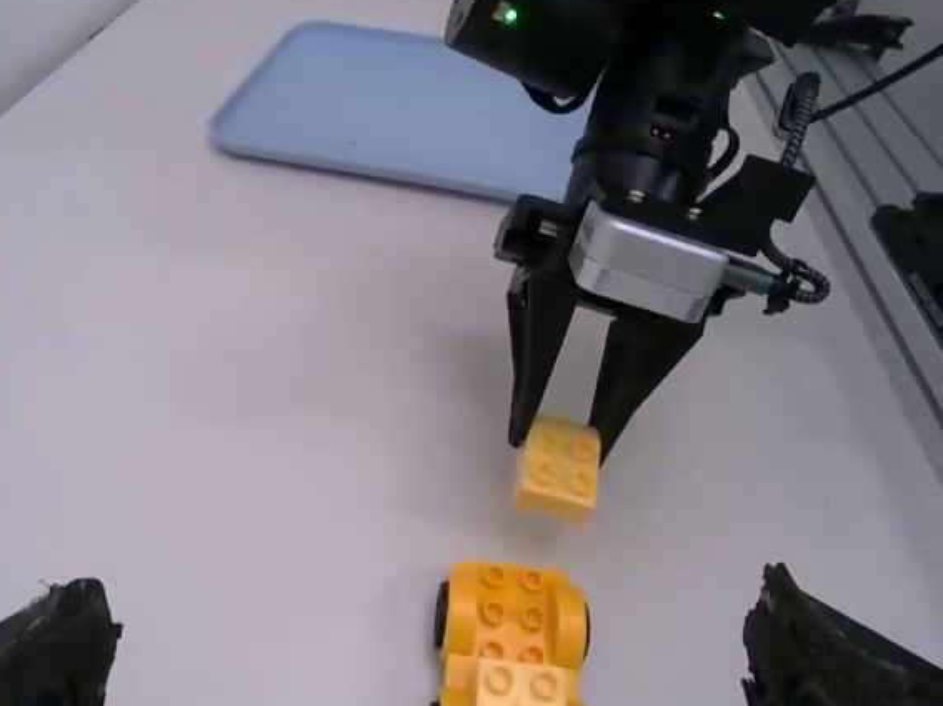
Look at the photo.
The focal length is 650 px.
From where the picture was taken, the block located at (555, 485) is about 27.0 cm away.
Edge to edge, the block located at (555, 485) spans 3.3 cm.
